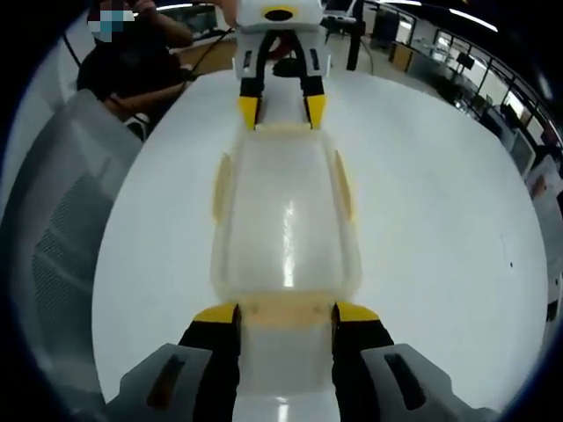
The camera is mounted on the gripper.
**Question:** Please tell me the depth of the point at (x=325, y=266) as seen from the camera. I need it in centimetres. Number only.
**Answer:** 13.5

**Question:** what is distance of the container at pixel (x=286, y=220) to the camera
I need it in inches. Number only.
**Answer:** 6.0

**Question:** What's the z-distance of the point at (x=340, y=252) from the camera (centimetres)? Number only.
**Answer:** 14.0

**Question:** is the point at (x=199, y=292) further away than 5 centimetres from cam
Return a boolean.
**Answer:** true

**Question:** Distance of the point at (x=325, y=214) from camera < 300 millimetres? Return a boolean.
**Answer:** true

